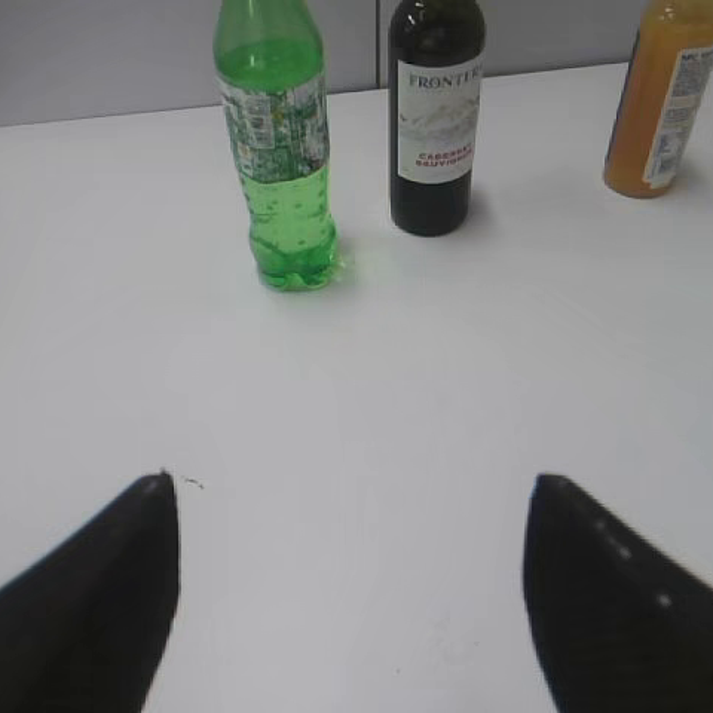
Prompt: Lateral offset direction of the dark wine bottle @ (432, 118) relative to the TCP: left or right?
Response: Pretty sure it's right.

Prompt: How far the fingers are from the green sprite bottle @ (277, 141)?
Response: 33.3 centimetres in a straight line.

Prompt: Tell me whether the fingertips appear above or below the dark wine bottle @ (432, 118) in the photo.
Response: In the photo, the fingertips are below the dark wine bottle @ (432, 118).

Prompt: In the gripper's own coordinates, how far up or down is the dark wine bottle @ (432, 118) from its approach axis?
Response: It's 3.9 centimetres up.

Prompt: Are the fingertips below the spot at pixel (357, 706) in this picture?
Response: No.

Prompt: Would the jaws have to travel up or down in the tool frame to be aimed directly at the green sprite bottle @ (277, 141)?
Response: Move up.

